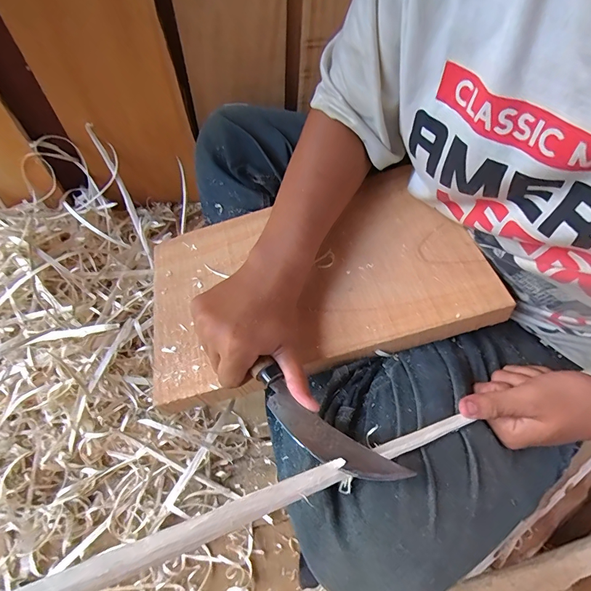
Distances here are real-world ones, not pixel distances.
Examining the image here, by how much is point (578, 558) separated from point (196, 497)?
1.308ft

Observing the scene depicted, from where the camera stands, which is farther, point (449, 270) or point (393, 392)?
point (449, 270)

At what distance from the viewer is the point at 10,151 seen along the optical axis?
24.61 inches

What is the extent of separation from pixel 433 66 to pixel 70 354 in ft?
1.655

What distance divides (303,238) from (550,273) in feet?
0.640

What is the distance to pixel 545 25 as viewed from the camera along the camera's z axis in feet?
0.645

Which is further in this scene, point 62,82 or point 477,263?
point 62,82

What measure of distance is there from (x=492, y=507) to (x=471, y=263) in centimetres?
20.1

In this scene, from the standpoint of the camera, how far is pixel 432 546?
0.241 meters

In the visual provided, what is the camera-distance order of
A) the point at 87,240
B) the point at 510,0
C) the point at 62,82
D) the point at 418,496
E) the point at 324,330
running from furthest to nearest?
the point at 87,240 → the point at 62,82 → the point at 324,330 → the point at 418,496 → the point at 510,0

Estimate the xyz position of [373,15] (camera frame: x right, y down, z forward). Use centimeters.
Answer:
(5.7, -20.4, 27.2)

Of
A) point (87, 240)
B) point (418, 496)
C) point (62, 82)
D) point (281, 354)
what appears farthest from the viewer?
point (87, 240)

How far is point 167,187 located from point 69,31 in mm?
232

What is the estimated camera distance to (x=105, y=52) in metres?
0.428

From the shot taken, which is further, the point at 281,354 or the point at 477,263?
the point at 477,263

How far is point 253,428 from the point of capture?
482mm

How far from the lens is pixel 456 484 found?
0.265m

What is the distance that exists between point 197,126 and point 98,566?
0.527 meters

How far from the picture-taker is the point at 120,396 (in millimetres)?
468

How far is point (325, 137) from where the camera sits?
35.5 centimetres

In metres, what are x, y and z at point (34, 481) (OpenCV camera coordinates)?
(-0.305, 0.217, 0.435)

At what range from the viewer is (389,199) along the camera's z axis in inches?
16.22

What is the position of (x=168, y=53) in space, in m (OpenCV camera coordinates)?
(-0.151, -0.289, 0.446)
